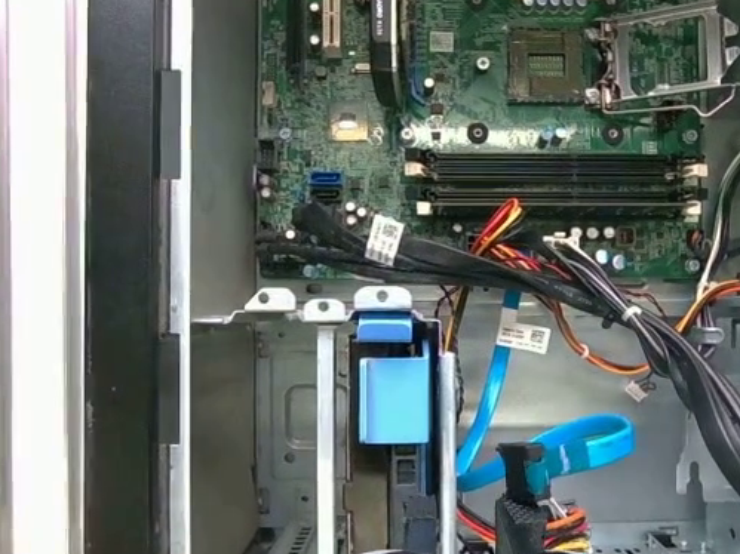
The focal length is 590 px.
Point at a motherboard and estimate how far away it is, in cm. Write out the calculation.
Location: (445, 80)
Endpoints: (259, 98), (699, 108)
Apparent size = sqrt((699 - 259)**2 + (108 - 98)**2) = 440 px
Physical size ~ 23.5 cm
Depth = focal length * physical size / apparent size = 590 * 23.5 / 440 = 31.5 cm
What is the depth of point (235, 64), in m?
0.28
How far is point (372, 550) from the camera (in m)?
0.18
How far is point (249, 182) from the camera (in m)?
0.31
